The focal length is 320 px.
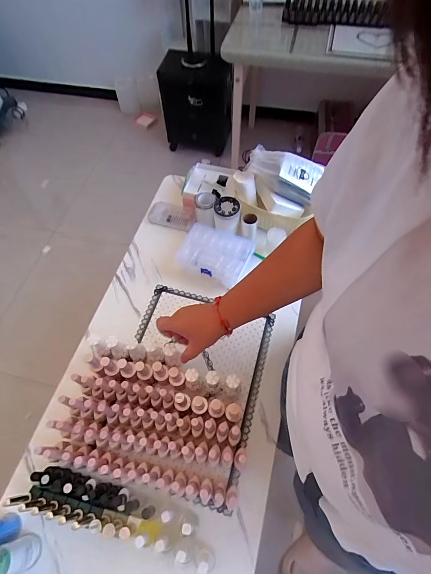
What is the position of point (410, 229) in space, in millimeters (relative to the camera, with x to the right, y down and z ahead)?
(134, -39, 220)

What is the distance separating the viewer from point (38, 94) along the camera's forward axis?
7.530 ft

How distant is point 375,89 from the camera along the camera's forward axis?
176.8 centimetres

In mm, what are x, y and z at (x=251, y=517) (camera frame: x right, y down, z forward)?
(62, 391, 543)

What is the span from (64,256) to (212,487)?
1626mm

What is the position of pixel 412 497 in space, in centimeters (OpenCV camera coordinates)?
(14.5, 15.6, 23.6)

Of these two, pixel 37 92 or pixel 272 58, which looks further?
pixel 37 92

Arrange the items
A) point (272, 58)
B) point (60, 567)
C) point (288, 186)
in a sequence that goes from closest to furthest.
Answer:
1. point (60, 567)
2. point (288, 186)
3. point (272, 58)

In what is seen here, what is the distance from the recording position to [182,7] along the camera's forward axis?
1.69 metres

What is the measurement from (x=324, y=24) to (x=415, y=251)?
1596 mm

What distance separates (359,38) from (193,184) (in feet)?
3.58

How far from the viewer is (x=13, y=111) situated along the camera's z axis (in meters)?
2.19

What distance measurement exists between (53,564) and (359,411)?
1.855 ft

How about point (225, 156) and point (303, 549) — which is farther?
point (225, 156)

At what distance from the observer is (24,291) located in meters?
1.81

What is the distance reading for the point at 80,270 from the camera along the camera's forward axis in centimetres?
189.7

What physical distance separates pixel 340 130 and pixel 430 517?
1.96 meters

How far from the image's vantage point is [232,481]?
56.4 centimetres

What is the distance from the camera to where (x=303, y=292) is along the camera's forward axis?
51.9 centimetres

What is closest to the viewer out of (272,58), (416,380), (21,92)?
(416,380)

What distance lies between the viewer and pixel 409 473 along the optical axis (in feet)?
0.76

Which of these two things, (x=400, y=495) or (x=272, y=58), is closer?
(x=400, y=495)

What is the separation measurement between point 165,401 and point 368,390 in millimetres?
425
